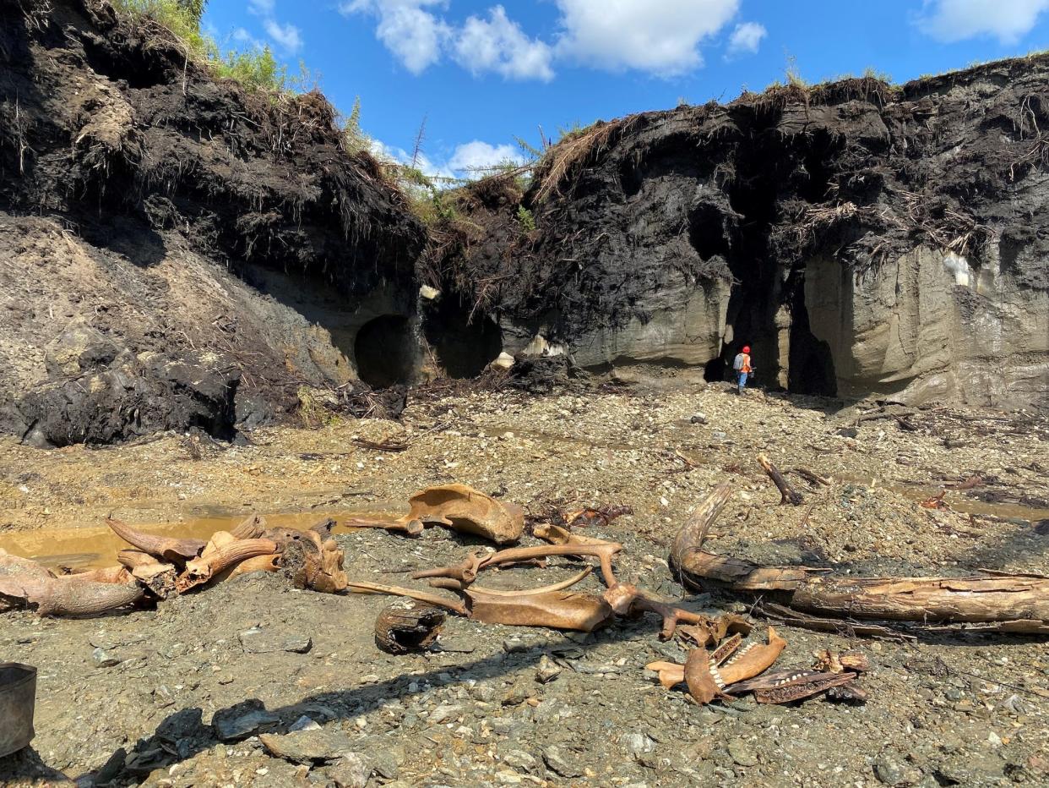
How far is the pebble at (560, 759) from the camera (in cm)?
268.9
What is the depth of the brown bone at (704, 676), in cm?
317.4
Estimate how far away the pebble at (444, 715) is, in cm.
299.2
